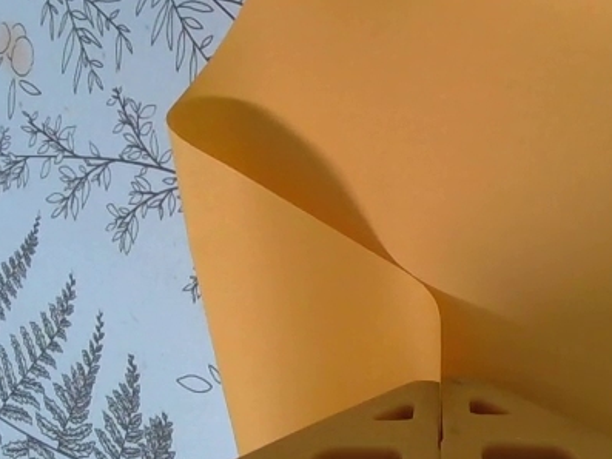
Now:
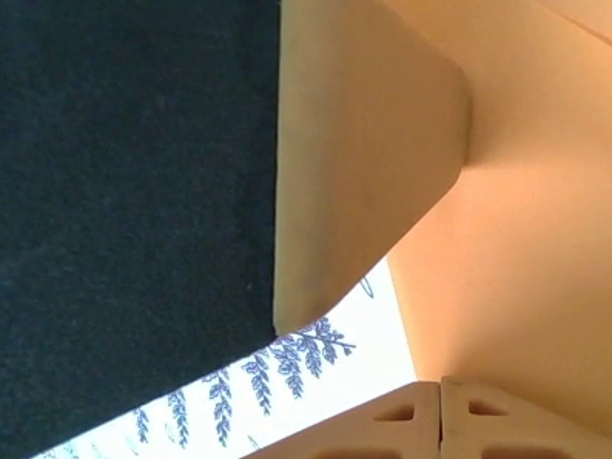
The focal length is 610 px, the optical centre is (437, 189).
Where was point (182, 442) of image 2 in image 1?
out of view
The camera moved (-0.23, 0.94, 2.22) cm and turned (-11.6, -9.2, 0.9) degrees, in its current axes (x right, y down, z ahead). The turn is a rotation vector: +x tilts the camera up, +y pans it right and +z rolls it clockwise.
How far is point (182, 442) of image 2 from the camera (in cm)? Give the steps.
Same point in image 1: out of view, so can't triangulate
Depth ≈ 14.9 cm
